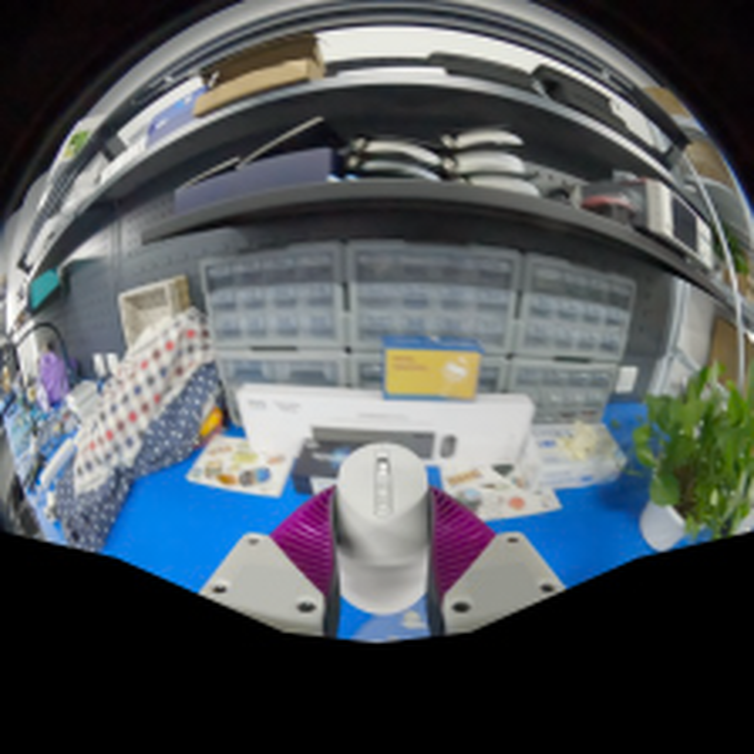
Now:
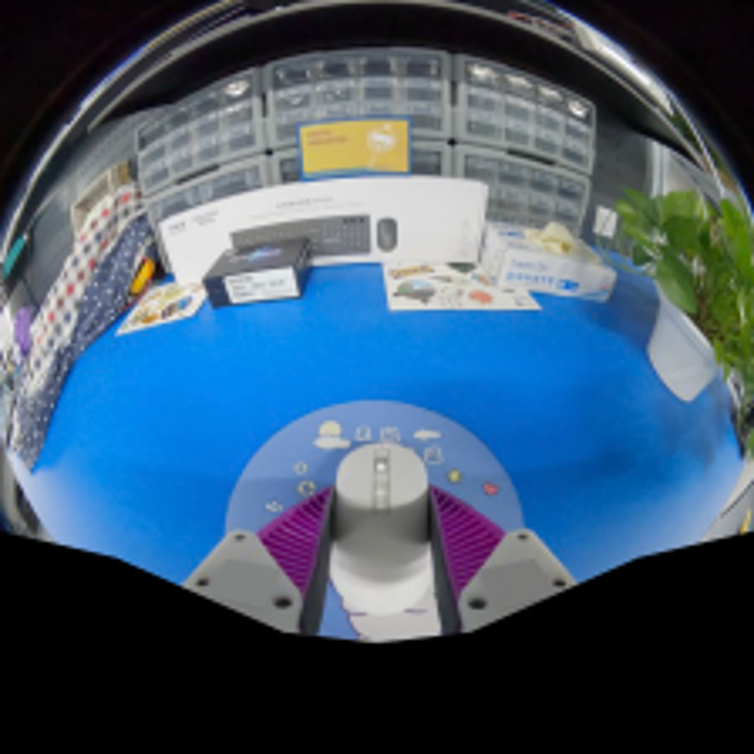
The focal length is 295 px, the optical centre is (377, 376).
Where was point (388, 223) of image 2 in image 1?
[450, 439]
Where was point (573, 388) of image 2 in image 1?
[573, 572]
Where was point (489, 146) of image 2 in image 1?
[540, 357]
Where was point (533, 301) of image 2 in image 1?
[556, 500]
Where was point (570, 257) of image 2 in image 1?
[591, 459]
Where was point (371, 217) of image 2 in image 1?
[438, 434]
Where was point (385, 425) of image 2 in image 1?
hidden
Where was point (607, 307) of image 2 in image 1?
[615, 486]
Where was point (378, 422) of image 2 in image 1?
hidden
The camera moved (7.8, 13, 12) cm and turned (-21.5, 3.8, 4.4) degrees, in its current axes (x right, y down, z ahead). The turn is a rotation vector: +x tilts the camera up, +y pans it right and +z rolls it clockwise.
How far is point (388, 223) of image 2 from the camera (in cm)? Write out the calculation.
In image 1: (450, 439)
Lens distortion: too large to triangulate
Depth ≈ 38.6 cm
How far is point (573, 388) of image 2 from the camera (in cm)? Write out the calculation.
In image 1: (573, 572)
Lens distortion: too large to triangulate
Depth ≈ 26.0 cm
